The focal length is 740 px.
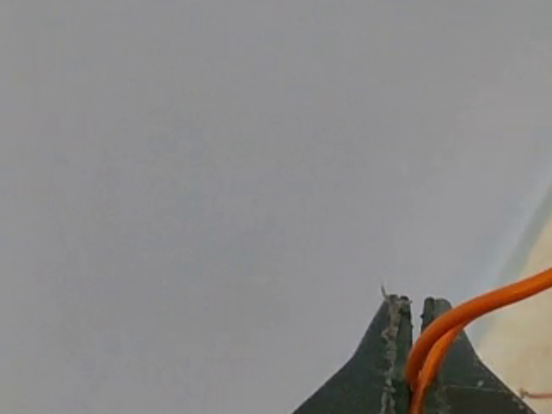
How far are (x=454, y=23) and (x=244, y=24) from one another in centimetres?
18.9

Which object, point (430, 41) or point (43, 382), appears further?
point (430, 41)

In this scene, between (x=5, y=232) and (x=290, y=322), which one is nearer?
(x=5, y=232)

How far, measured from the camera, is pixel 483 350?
23.50 inches

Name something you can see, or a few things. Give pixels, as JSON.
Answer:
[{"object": "red-orange cable", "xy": [522, 292]}]

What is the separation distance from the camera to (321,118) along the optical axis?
536mm

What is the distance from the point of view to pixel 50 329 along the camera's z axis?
464 mm

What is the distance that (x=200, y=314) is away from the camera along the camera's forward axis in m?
0.511

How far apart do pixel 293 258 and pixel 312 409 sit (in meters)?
0.451

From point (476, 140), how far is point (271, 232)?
0.208 m

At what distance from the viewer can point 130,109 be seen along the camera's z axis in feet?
1.540

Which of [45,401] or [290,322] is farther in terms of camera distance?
[290,322]

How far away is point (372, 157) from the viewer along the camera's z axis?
564mm

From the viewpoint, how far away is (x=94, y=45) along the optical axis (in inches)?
17.91

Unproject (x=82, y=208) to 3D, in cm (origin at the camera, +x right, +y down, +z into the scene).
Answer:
(-11.1, 0.1, 46.4)

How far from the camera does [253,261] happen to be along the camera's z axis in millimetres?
525

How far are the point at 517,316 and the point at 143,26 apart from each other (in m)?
0.364

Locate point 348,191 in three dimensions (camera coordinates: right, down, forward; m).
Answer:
(0.056, -0.011, 0.557)
